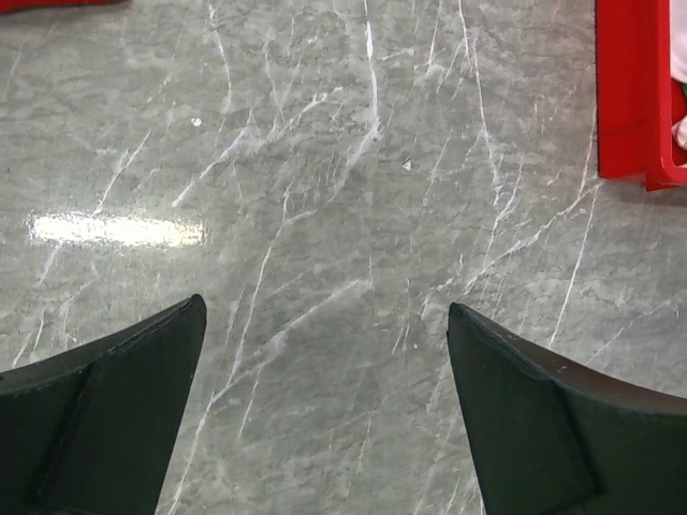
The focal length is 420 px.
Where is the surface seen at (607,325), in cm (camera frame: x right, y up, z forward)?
(27.8, -6.9, 43.7)

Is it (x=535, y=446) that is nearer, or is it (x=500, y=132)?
(x=535, y=446)

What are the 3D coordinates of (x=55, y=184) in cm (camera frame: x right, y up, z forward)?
(-19.9, 5.3, 28.8)

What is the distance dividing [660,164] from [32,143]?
49.3cm

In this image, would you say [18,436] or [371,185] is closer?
[18,436]

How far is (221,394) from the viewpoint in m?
0.32

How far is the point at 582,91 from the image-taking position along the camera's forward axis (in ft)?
1.42

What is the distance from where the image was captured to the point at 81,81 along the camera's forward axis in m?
0.29

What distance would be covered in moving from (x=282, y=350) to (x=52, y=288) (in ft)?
0.55

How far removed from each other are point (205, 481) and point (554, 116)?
0.46m

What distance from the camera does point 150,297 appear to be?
30.5cm

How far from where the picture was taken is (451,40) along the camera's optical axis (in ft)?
1.27

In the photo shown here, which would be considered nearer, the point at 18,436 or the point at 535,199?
the point at 18,436

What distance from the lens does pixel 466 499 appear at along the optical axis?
382mm

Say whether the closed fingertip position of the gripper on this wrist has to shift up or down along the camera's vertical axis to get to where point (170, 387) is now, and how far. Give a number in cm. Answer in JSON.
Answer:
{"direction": "down", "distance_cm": 1.9}

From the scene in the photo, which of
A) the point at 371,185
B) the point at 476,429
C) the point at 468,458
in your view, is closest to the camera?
the point at 476,429

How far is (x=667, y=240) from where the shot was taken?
46.7 centimetres

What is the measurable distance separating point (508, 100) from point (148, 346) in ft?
1.33

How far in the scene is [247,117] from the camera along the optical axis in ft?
1.08

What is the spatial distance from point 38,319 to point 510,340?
307 millimetres

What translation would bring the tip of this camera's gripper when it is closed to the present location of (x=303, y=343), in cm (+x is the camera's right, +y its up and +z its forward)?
(-2.5, -5.0, 18.9)

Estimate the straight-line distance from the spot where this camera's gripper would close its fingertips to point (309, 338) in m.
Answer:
0.20

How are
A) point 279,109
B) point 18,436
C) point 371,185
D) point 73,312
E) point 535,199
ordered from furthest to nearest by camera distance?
point 535,199, point 371,185, point 279,109, point 73,312, point 18,436

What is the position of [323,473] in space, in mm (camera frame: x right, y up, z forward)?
(-15, -175, 342)

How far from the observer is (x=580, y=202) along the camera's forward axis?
0.43 m

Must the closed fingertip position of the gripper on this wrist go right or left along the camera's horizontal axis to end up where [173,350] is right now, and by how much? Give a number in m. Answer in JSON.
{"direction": "left", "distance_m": 0.044}

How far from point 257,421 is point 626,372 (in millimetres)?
389
